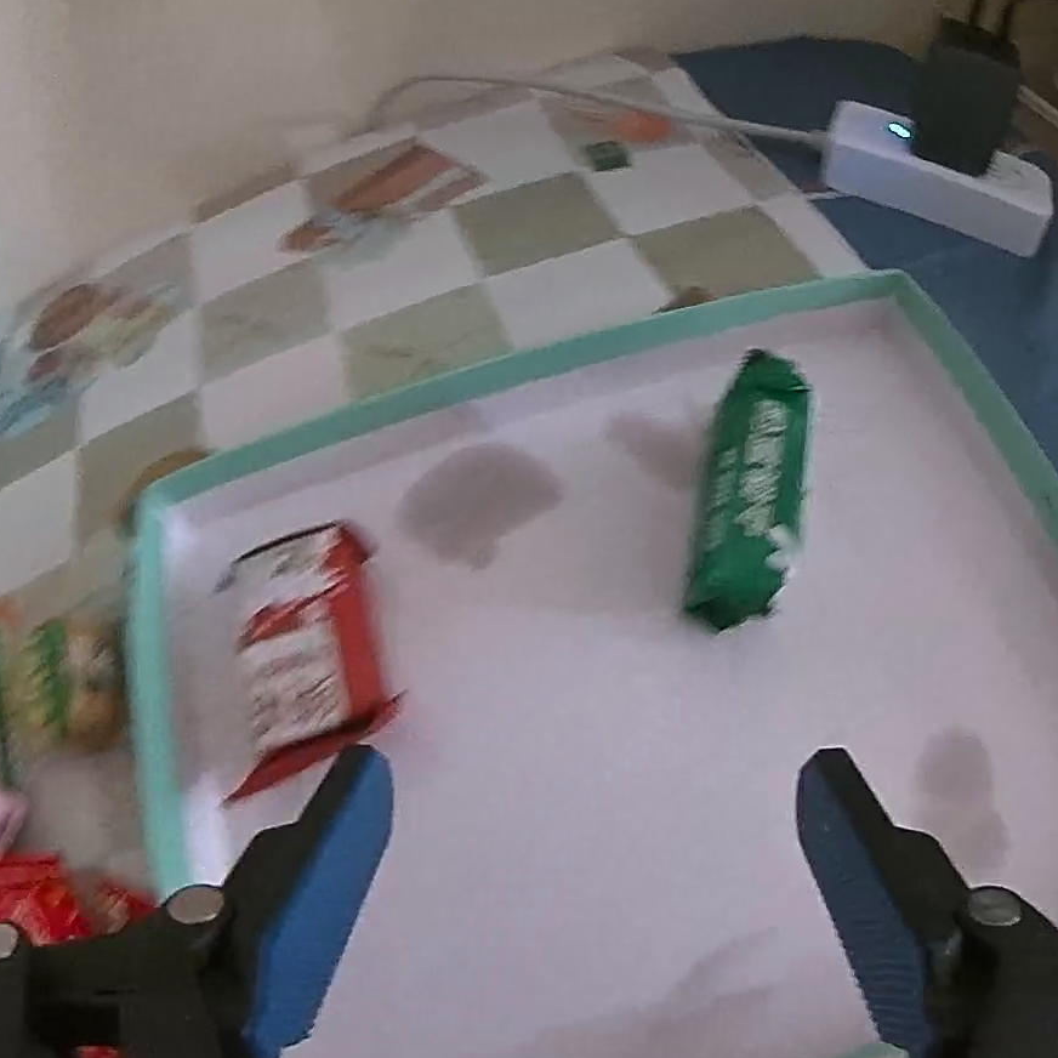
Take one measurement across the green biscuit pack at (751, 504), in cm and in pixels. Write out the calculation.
Actual size ≈ 7.9 cm
Opposite edges: (730, 628), (778, 355)
Size in the image = √((778 − 730)² + (628 − 355)²) = 277 px
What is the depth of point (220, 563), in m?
0.236
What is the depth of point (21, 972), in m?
0.054
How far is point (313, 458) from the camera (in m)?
0.241
